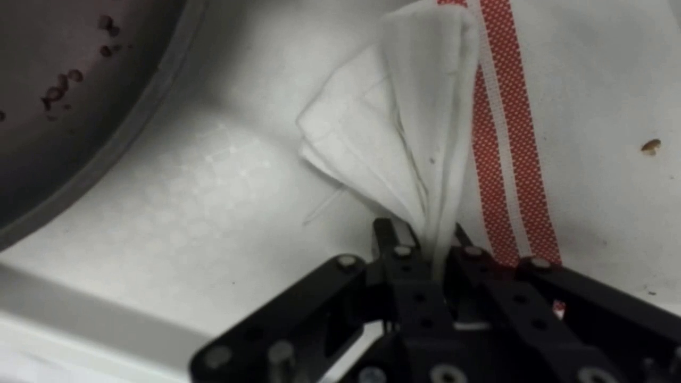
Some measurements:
1. Tell me if the point at x=264, y=19 is beyond 20 centimetres from the camera. Return a boolean.
False
2. which one is more distant the point at x=191, y=248 or the point at x=441, y=227
The point at x=191, y=248
3. depth check: the point at x=217, y=254 vs the point at x=449, y=244, which is farther
The point at x=217, y=254
4. In this picture, how far from the camera is the point at x=433, y=117 (centimeters)? A rough figure will do.
Roughly 15 centimetres
5. Looking at this photo, what's the depth of the point at x=591, y=35 (centimeters)? A rough figure will do.
Roughly 17 centimetres
